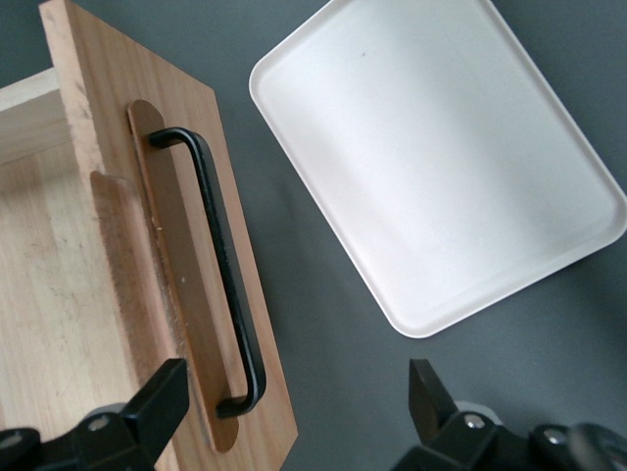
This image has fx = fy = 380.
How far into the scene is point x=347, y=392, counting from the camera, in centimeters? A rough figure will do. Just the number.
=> 47
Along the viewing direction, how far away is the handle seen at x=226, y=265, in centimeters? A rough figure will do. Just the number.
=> 20
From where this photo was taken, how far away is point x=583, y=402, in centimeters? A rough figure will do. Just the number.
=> 40
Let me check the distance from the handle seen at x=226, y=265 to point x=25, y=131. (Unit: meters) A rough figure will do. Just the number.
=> 0.21
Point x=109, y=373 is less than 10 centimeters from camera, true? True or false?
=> false
